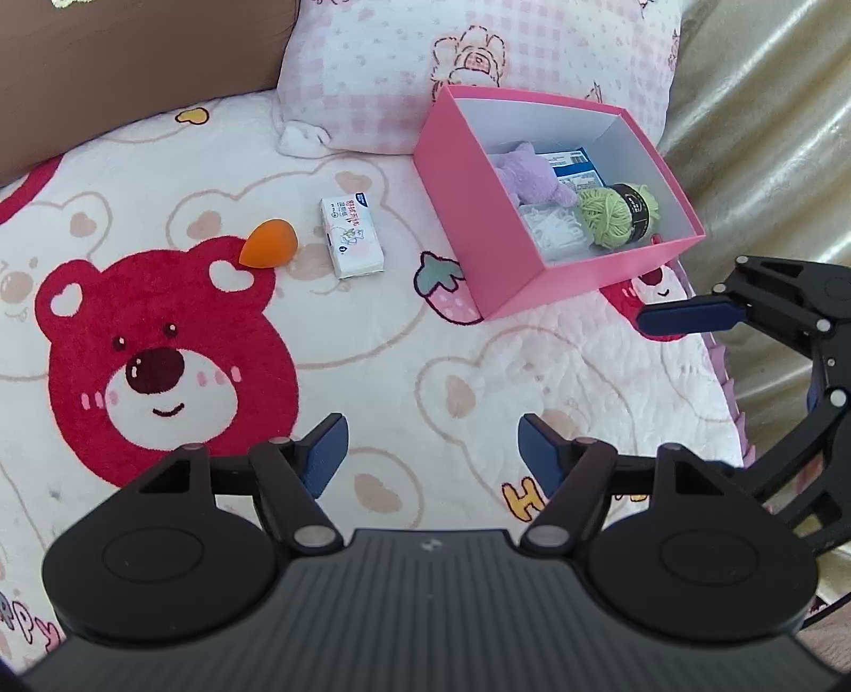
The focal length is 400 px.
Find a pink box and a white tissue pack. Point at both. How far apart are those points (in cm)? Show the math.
Pink box: at (495, 235), depth ≈ 31.8 cm
White tissue pack: at (351, 236), depth ≈ 34.5 cm
Gap across the image ≈ 12.4 cm
Depth gap = 34.5 - 31.8 = 2.7 cm
Total distance = √(gap across the image² + depth gap²) = √(12.4² + 2.7²) = 12.7 cm
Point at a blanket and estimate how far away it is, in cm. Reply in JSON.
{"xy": [160, 346], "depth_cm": 27.0}
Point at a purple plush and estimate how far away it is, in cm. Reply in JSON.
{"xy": [527, 179], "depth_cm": 39.9}
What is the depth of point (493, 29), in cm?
35.2
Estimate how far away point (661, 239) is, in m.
0.445
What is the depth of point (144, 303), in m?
0.275
